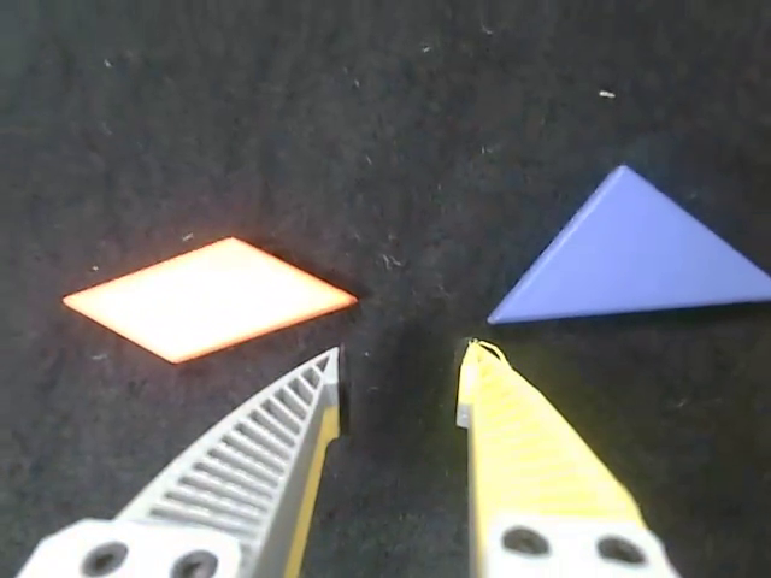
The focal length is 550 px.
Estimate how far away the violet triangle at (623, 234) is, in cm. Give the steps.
Real size: about 3.4 cm
Edges: (618, 167), (630, 312)
Size in the image = sqrt((630 - 618)^2 + (312 - 167)^2) = 145 px
Depth = focal length * real size / size in the image = 550 * 3.4 / 145 = 12.9 cm
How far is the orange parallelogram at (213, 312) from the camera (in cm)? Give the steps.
Real size: about 2.8 cm
Edges: (193, 251), (225, 347)
Size in the image = sqrt((225 - 193)^2 + (347 - 251)^2) = 101 px
Depth = focal length * real size / size in the image = 550 * 2.8 / 101 = 15.2 cm
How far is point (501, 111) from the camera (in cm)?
14.1
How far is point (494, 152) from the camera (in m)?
0.142
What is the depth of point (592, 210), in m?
0.129
